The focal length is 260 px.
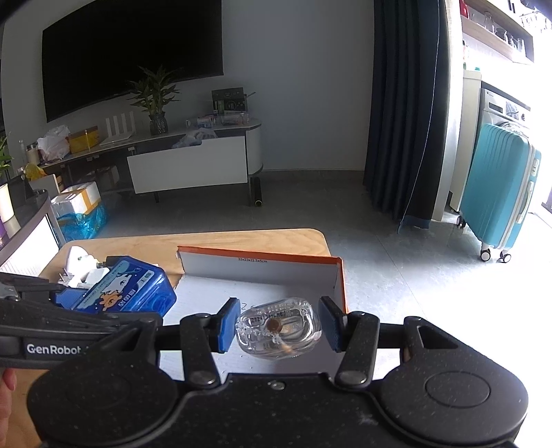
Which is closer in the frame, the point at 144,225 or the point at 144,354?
the point at 144,354

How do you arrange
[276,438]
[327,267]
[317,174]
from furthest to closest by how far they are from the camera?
[317,174] → [327,267] → [276,438]

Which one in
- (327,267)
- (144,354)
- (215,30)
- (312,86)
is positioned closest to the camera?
(144,354)

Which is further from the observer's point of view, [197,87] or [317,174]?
[317,174]

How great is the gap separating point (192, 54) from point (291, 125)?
2.455 feet

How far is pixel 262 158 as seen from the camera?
4.626 ft

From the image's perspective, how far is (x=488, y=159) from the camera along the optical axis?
0.88 metres

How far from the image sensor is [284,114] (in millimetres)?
1409

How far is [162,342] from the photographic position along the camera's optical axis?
0.08m

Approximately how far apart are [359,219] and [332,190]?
35.8 centimetres

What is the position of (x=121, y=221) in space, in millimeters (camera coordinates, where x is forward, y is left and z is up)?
(1283, 901, 117)

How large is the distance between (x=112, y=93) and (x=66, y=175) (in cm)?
57.7

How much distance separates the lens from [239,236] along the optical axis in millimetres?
453

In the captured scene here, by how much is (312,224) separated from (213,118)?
2.482ft

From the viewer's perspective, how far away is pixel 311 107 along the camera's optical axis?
1388mm

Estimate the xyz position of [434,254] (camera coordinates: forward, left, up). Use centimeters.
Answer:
(100.4, -70.9, -6.2)

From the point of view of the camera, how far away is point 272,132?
146.9 centimetres

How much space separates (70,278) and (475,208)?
1532 mm

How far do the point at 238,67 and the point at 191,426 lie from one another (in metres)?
1.60

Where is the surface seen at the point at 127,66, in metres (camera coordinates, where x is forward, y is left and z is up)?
(1.054, 0.888, 1.036)

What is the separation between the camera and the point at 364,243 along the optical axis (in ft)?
3.55

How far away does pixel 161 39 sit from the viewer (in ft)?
3.29
